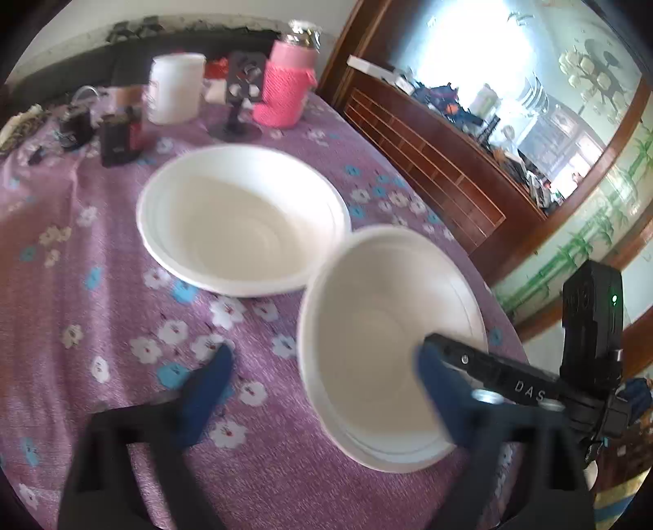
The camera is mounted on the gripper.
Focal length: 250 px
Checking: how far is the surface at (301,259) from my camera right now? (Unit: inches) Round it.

The depth is 8in.

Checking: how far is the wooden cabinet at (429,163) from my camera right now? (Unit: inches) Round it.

The depth is 33in.

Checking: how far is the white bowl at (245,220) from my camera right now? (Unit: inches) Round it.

The depth is 8in.

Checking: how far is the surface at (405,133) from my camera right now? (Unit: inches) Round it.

The depth is 35in.

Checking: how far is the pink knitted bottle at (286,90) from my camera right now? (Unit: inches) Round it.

The depth is 12in.

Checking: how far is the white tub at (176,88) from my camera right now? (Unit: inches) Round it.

The depth is 9in.

